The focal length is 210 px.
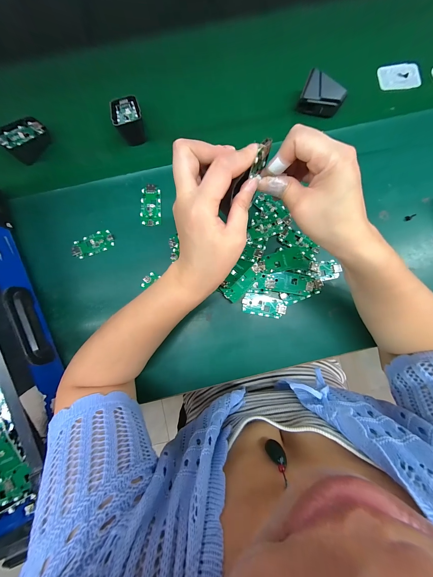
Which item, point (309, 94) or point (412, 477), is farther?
point (309, 94)

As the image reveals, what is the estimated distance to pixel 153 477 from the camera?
0.557ft

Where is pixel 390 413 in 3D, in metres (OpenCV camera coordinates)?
(0.187, 0.134, 0.225)

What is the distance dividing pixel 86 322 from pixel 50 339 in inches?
1.98

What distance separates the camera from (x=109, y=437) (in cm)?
18.2

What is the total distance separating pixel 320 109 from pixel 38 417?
22.57 inches

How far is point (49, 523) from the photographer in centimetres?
14.4

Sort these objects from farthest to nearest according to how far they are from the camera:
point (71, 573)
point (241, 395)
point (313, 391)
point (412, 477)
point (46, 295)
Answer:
1. point (46, 295)
2. point (241, 395)
3. point (313, 391)
4. point (412, 477)
5. point (71, 573)

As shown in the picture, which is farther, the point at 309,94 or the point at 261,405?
the point at 309,94

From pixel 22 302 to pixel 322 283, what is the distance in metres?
0.411

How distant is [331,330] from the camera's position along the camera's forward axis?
1.029 ft

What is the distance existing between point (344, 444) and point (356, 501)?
0.150 meters

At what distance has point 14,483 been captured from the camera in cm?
25.6

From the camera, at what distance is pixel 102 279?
0.319 m

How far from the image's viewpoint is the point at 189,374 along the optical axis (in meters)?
0.313

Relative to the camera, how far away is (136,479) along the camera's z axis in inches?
6.45

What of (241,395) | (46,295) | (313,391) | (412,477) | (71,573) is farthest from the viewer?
(46,295)

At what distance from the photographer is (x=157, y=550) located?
132mm

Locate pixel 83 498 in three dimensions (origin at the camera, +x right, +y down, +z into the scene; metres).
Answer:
(-0.094, 0.149, 0.148)

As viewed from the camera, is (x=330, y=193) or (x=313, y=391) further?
(x=313, y=391)

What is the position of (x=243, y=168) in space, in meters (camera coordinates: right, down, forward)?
(0.021, -0.091, 0.159)

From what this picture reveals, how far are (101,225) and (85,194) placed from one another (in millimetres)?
71

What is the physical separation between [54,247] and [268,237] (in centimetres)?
32.5
